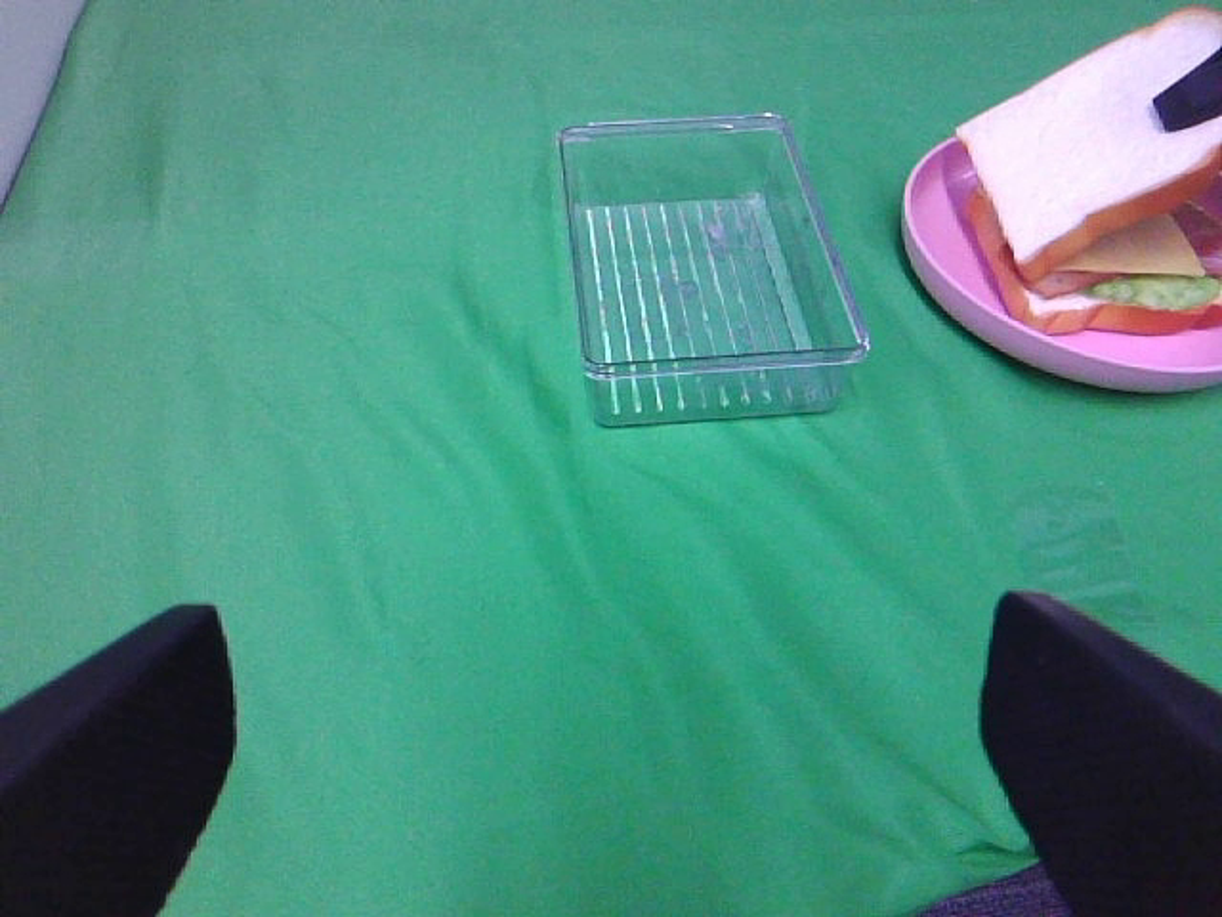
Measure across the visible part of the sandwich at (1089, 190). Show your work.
Physical size ≈ 13.7 cm
Endpoints: (1089, 54), (1089, 327)
Size in the image = 327 - 54 = 273 px
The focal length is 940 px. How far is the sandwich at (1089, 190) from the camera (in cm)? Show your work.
Depth = focal length * physical size / size in the image = 940 * 13.7 / 273 = 47.2 cm
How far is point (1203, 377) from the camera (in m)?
0.455
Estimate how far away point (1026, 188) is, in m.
0.494
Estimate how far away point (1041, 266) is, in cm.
48.2
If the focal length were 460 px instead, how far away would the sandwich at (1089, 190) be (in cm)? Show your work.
Depth = focal length * physical size / size in the image = 460 * 13.7 / 273 = 23.1 cm
